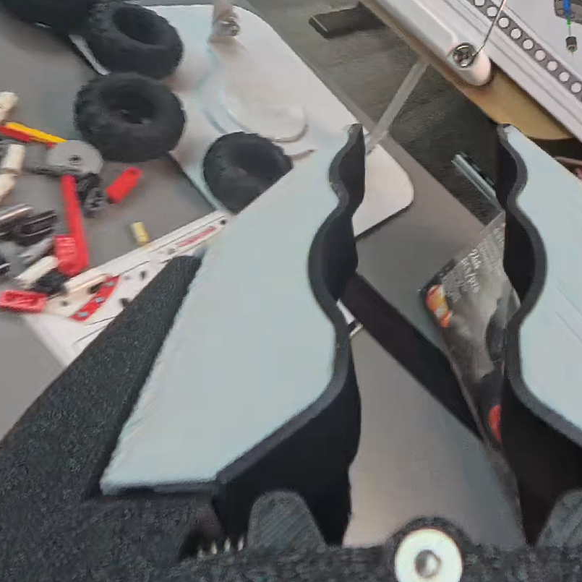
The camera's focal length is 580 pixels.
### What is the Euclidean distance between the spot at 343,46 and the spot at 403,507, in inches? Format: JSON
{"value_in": 71.4}

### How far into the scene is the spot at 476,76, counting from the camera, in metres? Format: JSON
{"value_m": 0.260}

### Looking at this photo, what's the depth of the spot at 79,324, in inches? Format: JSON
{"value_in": 11.8}

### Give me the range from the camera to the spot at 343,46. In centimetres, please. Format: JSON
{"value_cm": 186.3}

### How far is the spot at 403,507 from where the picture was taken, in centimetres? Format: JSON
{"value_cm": 31.1}

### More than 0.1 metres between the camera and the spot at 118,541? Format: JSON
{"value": false}

